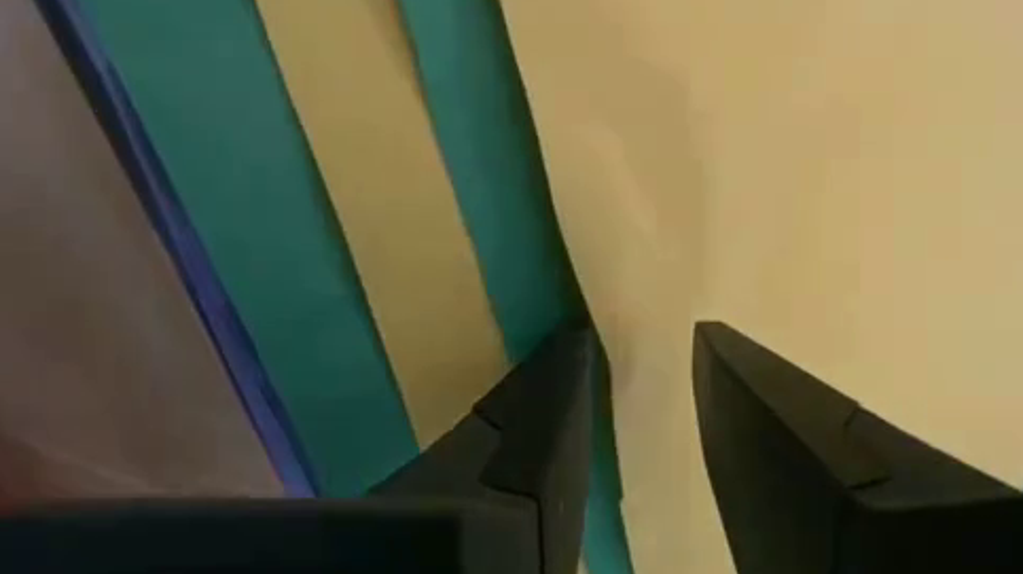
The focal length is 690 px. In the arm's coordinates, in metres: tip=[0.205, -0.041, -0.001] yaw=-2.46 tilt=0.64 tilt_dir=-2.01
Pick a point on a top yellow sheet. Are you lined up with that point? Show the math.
Top yellow sheet: pixel (632, 257)
Where the gripper would land, going straight down: (616, 341)
Error right in the image ≈ 0.002 m
Error up in the image ≈ 0.014 m
Image right, in the arm's axes = (cos(yaw), sin(yaw)) = (cos(-2.46), sin(-2.46)) = (-0.777, -0.630)
Image up, in the arm's axes = (-sin(yaw), cos(yaw)) = (0.630, -0.777)
Move = error right · image right + error up · image up = 0.002 · (-0.777, -0.630) + 0.014 · (0.630, -0.777) = (0.007, -0.012) m
Goal = tip + move = (0.205, -0.041) + (0.007, -0.012) = (0.212, -0.053) m
Distance to move = √(0.007² + (-0.012)²) = 0.014 m
Lined up (within 0.02 m)? 0.014 < 0.02, so yes
